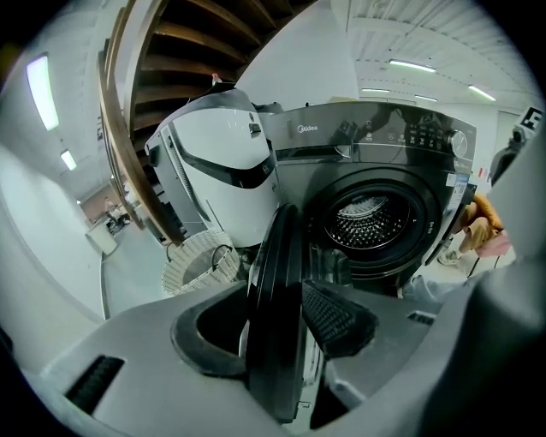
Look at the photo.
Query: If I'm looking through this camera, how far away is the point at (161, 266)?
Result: 1.221 metres
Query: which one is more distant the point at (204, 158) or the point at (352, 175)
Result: the point at (204, 158)
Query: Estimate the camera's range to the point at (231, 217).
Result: 0.660 metres
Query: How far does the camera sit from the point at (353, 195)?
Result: 0.319 metres
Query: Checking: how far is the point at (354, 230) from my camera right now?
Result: 0.728 metres
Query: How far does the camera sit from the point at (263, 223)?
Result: 0.731 metres
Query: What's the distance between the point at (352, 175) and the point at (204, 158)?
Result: 0.572 metres
